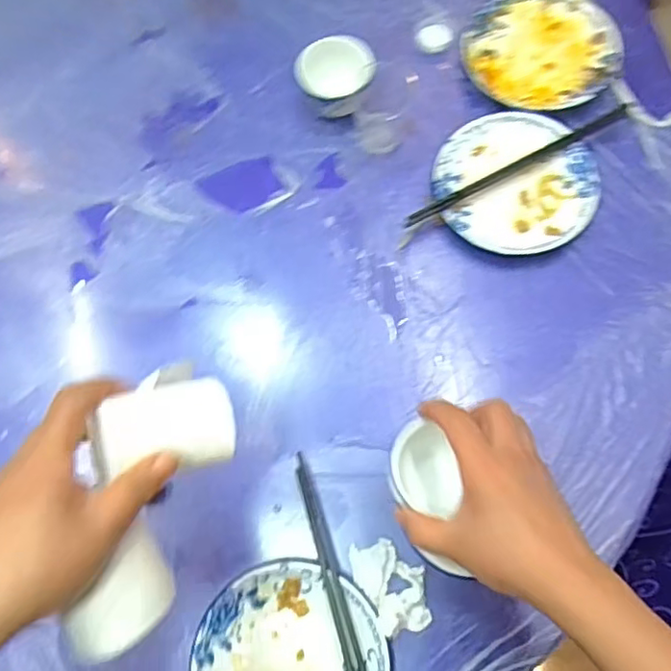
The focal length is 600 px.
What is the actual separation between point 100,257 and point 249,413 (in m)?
0.22

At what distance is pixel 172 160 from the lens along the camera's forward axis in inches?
24.84

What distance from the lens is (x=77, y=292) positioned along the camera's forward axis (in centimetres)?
59.4

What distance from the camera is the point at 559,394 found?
55.2cm

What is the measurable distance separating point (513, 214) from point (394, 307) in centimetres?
15.0

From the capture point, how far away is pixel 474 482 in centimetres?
39.0

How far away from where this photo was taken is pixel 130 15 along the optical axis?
677 millimetres

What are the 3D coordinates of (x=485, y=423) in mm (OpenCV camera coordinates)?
(106, 62, 423)

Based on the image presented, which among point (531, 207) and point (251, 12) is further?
point (251, 12)

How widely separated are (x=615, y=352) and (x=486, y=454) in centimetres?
24.5

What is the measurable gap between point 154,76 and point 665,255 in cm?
56.8

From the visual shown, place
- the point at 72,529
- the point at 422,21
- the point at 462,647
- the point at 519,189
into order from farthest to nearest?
1. the point at 422,21
2. the point at 519,189
3. the point at 462,647
4. the point at 72,529

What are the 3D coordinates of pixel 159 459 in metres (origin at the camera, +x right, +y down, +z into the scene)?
(-0.096, 0.067, 0.327)

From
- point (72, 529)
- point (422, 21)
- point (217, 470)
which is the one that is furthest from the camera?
point (422, 21)

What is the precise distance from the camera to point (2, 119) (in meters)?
0.65

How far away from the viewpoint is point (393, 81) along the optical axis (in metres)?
0.64

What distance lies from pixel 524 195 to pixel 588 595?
1.279ft

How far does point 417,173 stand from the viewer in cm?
61.8

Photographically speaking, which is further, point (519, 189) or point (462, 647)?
point (519, 189)

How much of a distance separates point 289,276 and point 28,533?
0.36 m

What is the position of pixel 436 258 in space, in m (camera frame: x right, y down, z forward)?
(0.100, -0.076, 0.591)

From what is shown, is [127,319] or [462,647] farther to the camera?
[127,319]

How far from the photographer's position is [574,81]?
0.63 meters
